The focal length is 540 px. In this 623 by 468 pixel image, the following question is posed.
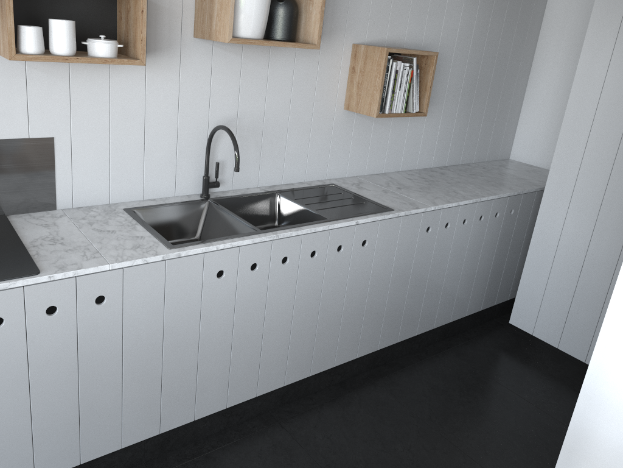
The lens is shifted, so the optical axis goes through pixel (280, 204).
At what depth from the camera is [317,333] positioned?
2.49 m

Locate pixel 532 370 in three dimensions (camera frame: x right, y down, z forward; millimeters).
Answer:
(1410, 919, 2999)

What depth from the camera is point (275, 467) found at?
85.3 inches

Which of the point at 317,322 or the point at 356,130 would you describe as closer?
the point at 317,322

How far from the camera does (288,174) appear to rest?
284 cm

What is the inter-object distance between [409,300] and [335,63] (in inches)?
51.4

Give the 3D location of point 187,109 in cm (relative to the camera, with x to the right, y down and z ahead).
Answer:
(-41, -42, 237)

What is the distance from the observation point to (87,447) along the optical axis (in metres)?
1.93

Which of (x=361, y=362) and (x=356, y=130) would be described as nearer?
(x=361, y=362)

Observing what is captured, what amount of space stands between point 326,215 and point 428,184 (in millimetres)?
958

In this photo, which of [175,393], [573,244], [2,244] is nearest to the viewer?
[2,244]

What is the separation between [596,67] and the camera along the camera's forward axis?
2712 millimetres

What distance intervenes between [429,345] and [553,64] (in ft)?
7.06

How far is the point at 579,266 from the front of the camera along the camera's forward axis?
2.89 meters

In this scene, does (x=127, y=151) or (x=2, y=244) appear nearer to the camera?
(x=2, y=244)

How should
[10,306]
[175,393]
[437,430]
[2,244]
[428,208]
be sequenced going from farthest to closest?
[428,208] > [437,430] > [175,393] > [2,244] > [10,306]

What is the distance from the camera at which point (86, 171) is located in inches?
86.4

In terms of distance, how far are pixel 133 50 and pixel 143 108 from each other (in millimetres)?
321

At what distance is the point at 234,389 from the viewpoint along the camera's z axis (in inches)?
89.9

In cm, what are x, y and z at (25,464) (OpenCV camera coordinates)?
(-85, 87, 181)

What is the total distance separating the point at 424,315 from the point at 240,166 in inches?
52.6

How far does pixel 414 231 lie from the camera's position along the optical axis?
2.69 metres

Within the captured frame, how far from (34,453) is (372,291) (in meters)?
1.57
